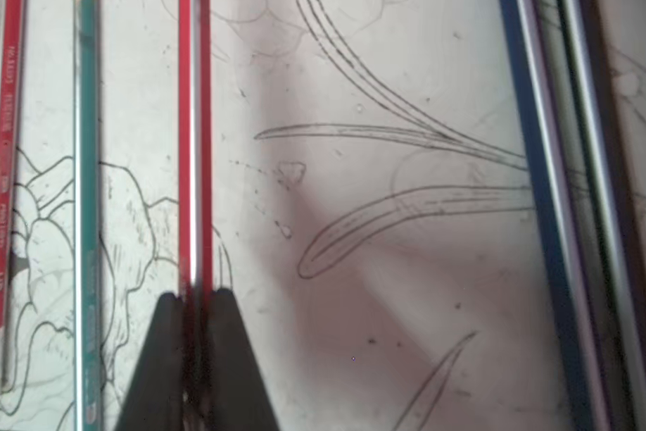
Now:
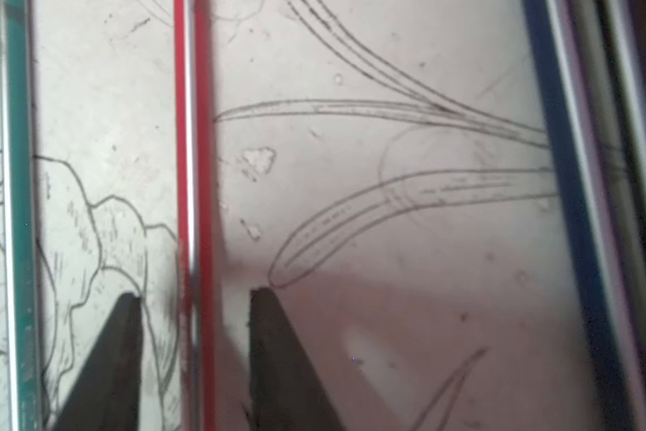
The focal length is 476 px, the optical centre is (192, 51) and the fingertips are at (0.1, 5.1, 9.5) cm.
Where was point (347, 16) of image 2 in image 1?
[367, 57]
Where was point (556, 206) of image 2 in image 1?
[533, 218]
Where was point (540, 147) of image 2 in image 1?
[521, 170]
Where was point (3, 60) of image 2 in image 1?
[77, 80]
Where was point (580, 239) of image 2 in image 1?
[551, 245]
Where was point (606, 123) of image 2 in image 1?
[573, 152]
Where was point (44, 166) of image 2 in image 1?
[107, 171]
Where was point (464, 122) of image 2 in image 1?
[461, 147]
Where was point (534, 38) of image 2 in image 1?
[517, 82]
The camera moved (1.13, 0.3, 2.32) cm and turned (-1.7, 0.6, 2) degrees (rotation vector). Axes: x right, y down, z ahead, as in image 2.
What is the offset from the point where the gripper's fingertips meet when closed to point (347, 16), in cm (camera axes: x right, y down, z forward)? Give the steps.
In image 1: (367, 57)
Lens distortion: small, but non-square pixels can throw off triangulation
Estimated depth ≈ 9.8 cm
Right of the camera = (x - centre x) × depth / focal length = (347 - 192) × 9.8 / 476 = 3.2 cm
Down from the camera = (y - centre y) × depth / focal length = (16 - 51) × 9.8 / 476 = -0.7 cm
Offset = (right, down, depth) - fingertips = (3.2, -0.7, 9.8) - (0.1, 5.1, 9.5) = (3.1, -5.8, 0.3) cm
Would closing now pinch that exact spot? no
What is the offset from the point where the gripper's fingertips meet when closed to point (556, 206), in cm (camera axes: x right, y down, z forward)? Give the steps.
In image 1: (533, 218)
Lens distortion: small
Without the rotation = (533, 218) rotated by (1.7, -0.6, -2) degrees = (528, 189)
Disparity in x = 528 - 556 = -28 px
Pixels from centre = 528 - 192 = 336 px
Depth = (focal length × move right - pixels from centre × move ahead) / disparity = (476 × 1.13 - 336 × 2.32) / (-28) = (537.88 - 779.52) / (-28) = -241.64 / (-28) = 8.6 cm
Right of the camera ≈ 6.6 cm
Down from the camera ≈ 2.6 cm
Offset = (right, down, depth) - fingertips = (6.6, 2.6, 8.6) - (0.1, 5.1, 9.5) = (6.5, -2.5, -0.9) cm
Would closing now pinch that exact spot? no
